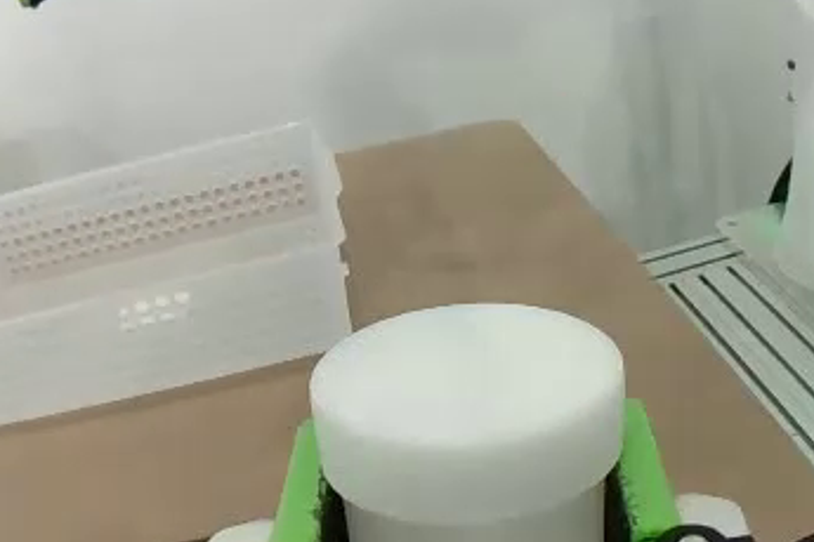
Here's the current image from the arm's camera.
Prompt: Could you tell me the width of the white cap at (468, 411), in inches?
Response: around 1.8 inches

Prompt: Farther one, the white cap at (468, 411) or the white perforated plastic basket?
Response: the white perforated plastic basket

